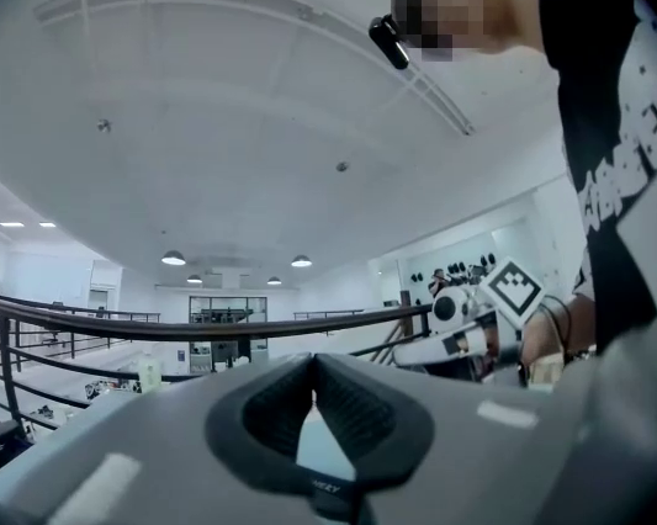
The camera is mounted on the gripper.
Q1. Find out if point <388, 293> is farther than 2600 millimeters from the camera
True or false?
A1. true

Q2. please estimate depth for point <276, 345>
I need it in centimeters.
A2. 723.9 centimeters

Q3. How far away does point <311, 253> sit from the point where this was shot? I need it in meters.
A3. 6.417 meters

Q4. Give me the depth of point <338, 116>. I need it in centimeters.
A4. 226.7 centimeters

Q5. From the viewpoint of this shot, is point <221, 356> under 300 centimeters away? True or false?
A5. false

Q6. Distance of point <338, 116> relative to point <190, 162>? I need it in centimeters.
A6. 259.8 centimeters

